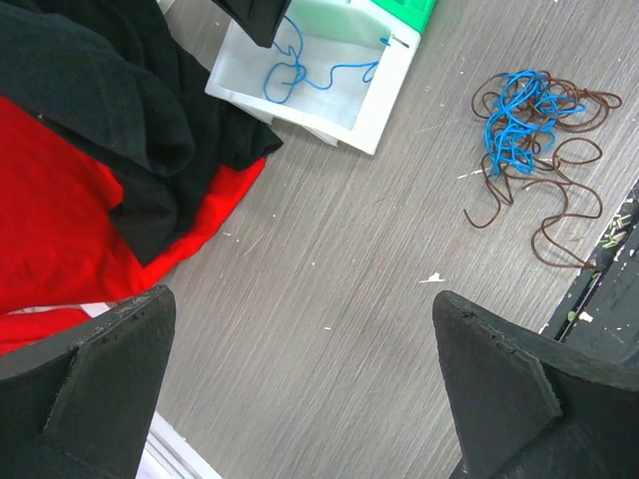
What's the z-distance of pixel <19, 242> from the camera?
40.5 centimetres, roughly.

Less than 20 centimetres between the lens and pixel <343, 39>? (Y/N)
N

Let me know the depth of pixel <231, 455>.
Approximately 48.4 centimetres.

